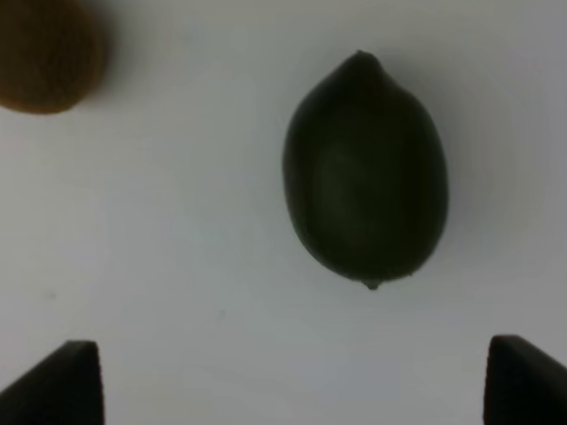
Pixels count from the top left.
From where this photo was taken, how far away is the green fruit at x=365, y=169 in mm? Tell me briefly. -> 198 mm or so.
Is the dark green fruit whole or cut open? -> The dark green fruit is whole.
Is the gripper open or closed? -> The gripper is open, with its two dark fingertips far apart at the bottom corners.
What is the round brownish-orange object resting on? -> It is resting on a plain, pale grey surface.
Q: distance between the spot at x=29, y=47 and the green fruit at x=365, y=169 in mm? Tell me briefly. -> About 130 mm apart.
